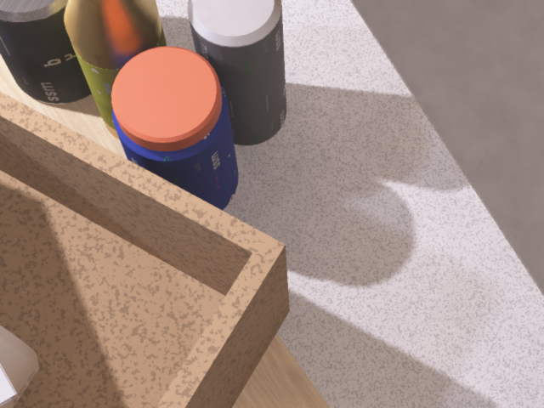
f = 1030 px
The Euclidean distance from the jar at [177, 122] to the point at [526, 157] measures 93.5 cm.
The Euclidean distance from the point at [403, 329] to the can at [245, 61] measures 19.3 cm.
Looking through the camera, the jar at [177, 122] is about 55.6 cm away.
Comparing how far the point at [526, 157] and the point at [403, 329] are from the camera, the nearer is the point at [403, 329].
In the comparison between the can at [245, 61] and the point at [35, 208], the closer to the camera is the can at [245, 61].
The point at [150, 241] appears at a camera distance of 62.5 cm.
